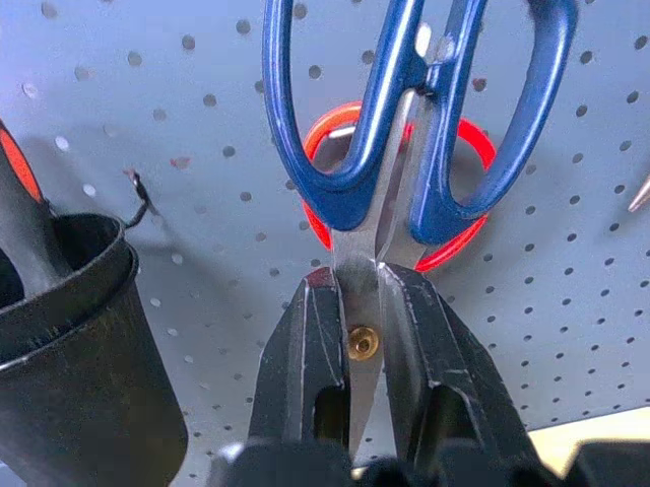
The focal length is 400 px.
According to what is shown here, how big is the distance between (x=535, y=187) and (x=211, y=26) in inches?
6.76

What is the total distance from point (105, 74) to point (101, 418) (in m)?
0.143

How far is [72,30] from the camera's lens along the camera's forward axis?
0.163 meters

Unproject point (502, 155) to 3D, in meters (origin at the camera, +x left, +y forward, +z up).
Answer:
(-0.046, 0.101, 0.023)

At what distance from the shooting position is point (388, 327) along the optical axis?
0.093m

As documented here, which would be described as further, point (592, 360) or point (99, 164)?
point (592, 360)

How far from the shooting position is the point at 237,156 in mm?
189

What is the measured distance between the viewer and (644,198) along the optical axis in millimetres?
205

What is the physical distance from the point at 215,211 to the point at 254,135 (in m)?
0.045

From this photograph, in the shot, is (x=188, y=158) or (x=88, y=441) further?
(x=188, y=158)

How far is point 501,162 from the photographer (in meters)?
0.101

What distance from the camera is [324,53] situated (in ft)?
0.551

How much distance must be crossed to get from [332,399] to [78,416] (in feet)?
0.437

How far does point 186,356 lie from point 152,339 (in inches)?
2.88

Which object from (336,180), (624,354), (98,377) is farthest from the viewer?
(624,354)

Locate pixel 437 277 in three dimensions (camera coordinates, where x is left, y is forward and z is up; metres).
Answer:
(-0.065, 0.230, -0.018)

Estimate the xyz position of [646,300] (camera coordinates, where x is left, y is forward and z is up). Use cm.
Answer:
(-20.2, 24.6, -3.4)

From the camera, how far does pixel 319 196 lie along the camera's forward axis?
0.086 metres

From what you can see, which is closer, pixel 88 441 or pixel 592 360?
pixel 88 441

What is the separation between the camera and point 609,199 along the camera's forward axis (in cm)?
21.0

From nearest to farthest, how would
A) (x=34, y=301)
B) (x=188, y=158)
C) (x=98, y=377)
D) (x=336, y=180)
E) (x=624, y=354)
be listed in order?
(x=336, y=180), (x=34, y=301), (x=98, y=377), (x=188, y=158), (x=624, y=354)

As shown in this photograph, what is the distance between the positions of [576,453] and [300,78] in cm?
16.4

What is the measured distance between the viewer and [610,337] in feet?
0.858
